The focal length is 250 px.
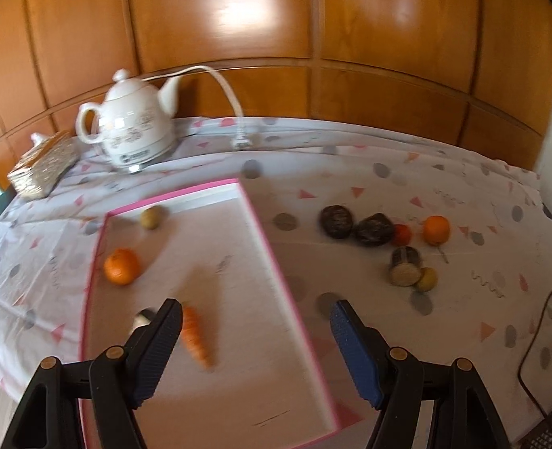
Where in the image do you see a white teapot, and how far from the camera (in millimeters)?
(133, 124), 361 millimeters

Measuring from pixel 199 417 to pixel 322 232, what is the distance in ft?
0.77

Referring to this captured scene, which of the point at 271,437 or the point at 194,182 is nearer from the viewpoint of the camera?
the point at 271,437

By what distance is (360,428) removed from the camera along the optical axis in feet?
0.45

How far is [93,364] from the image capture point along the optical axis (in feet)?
0.18

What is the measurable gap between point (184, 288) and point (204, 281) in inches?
0.87

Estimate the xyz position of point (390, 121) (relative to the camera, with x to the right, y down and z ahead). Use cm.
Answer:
(26.2, -23.2, 48.6)

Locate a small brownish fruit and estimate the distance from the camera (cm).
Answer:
(154, 217), 28.7 cm

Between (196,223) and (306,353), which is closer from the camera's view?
(306,353)

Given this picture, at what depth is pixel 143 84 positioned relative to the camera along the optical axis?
36.6 centimetres

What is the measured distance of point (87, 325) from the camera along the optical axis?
166 mm

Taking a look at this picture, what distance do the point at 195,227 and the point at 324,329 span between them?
191 millimetres

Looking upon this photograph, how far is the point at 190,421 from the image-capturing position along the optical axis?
0.453 feet

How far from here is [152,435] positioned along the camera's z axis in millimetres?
123

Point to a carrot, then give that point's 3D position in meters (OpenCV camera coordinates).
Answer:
(196, 336), at (-0.064, 0.092, 0.181)

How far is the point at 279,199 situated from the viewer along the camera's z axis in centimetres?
34.0

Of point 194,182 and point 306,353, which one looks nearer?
point 306,353

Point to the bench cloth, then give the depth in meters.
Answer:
(460, 180), 0.388 meters

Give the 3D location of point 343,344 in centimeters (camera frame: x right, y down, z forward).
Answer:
(2.9, 5.0, 9.4)

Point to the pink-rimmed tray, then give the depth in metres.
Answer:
[224,243], 0.274 metres

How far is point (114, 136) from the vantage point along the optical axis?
36.2cm

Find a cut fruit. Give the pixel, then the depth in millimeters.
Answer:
(406, 266), 226 millimeters

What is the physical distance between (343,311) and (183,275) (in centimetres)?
18.8
